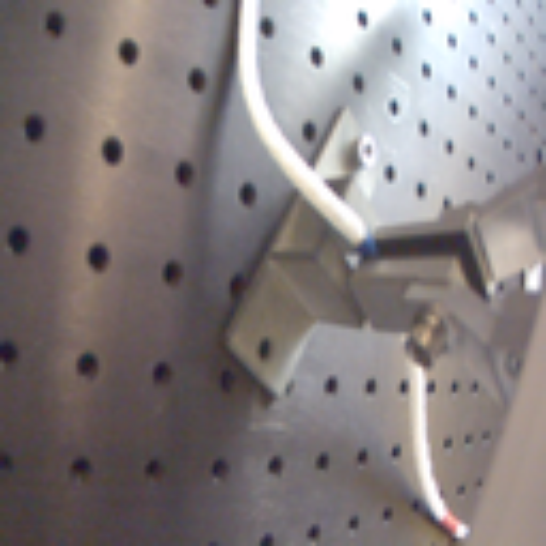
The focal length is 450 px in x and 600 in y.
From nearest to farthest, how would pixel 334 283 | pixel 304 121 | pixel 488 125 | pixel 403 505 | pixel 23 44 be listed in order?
1. pixel 23 44
2. pixel 334 283
3. pixel 304 121
4. pixel 403 505
5. pixel 488 125

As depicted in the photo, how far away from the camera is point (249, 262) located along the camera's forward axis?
0.158 meters

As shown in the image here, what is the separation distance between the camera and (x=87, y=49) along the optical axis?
0.121 meters

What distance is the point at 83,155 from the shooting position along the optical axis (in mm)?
122

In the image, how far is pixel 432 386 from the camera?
23.1cm

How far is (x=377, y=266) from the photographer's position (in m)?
0.127

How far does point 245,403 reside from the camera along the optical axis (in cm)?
15.8

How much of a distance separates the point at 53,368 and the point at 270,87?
10.5 cm

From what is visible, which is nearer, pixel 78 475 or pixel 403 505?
pixel 78 475

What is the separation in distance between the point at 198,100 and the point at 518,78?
0.860 ft

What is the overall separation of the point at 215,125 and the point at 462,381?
0.606ft

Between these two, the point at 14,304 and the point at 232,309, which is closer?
the point at 14,304

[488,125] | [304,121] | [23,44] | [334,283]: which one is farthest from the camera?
[488,125]

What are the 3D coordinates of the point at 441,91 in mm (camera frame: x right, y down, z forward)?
(90, -76, 227)

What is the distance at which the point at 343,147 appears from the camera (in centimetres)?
18.0

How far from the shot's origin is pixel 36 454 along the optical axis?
0.377ft

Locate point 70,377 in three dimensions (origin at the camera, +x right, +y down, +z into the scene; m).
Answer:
(-0.061, 0.022, 0.121)

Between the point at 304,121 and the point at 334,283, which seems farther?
the point at 304,121

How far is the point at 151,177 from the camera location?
5.32 inches

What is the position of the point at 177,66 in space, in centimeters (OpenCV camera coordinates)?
(-3.3, -5.2, 13.9)

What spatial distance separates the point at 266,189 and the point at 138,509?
3.73 inches

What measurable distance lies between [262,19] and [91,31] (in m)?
0.067
